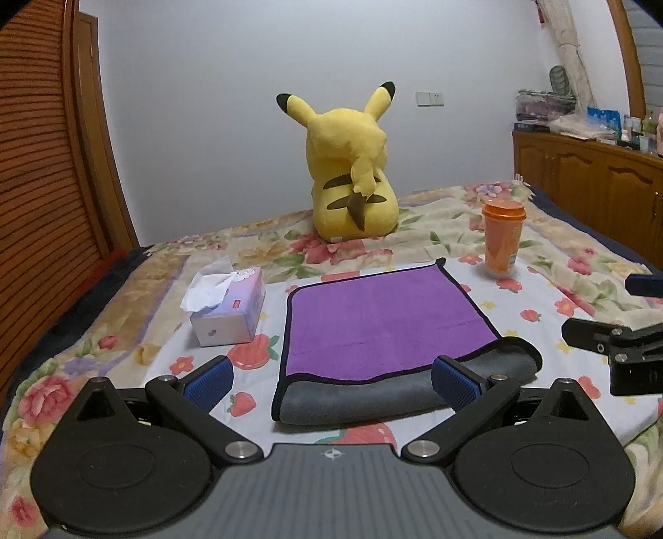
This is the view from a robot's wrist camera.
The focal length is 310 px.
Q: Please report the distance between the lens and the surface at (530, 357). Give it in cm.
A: 29.5 cm
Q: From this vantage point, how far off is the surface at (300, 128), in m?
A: 1.549 m
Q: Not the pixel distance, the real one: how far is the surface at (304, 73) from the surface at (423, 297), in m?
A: 1.536 m
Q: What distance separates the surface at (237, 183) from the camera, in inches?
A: 65.3 in
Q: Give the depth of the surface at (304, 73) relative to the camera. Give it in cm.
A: 139.7 cm
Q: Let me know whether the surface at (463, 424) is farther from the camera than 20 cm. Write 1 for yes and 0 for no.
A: 0
